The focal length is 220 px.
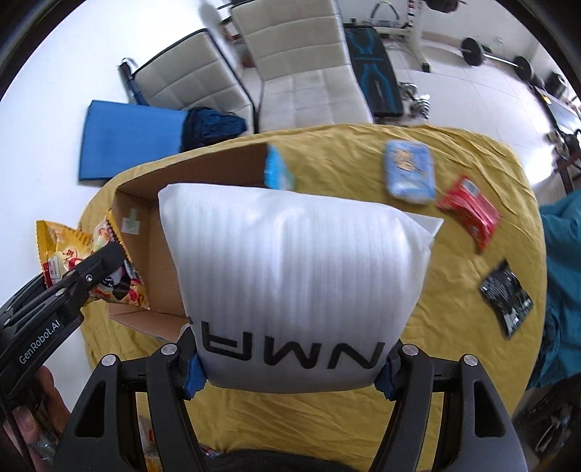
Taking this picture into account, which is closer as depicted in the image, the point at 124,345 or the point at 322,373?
the point at 322,373

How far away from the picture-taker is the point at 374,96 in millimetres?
926

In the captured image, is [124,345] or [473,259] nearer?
[473,259]

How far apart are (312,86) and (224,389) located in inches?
38.06

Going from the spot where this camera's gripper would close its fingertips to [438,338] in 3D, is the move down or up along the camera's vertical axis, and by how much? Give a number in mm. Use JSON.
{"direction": "down", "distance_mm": 92}

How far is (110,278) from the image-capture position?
11.5 cm

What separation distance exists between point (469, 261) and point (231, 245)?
0.339 m

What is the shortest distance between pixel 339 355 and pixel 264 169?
10.93 inches

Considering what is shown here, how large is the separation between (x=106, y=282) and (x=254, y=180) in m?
0.258

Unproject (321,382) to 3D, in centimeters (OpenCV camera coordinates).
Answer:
(1.2, 4.9, 7.0)

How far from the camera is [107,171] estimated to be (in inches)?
19.74

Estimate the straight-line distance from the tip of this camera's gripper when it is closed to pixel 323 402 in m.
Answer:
0.259

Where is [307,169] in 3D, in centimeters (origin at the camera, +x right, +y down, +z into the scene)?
(3.0, -11.9, 32.9)

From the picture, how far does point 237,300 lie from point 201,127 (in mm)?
846

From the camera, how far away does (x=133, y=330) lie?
1.272 ft

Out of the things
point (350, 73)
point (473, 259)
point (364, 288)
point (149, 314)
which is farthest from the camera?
point (350, 73)

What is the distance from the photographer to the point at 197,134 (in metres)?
0.704

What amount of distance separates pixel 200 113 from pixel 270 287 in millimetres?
898

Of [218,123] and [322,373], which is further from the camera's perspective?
[218,123]

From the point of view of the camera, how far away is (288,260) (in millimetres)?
61

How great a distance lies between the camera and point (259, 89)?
0.789 metres

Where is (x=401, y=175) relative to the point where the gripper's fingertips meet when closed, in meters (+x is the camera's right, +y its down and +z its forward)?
(0.157, -0.137, 0.143)

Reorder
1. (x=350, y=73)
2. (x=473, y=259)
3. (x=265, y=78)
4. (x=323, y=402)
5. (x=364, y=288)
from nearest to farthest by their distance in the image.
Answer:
(x=364, y=288) < (x=473, y=259) < (x=323, y=402) < (x=350, y=73) < (x=265, y=78)

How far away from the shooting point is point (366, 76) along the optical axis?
0.920 meters

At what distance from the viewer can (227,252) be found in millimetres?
62

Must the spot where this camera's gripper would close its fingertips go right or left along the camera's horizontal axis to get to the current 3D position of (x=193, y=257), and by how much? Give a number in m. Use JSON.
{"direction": "left", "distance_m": 0.029}

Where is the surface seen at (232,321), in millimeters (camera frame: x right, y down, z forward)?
(-17, 22, 63)
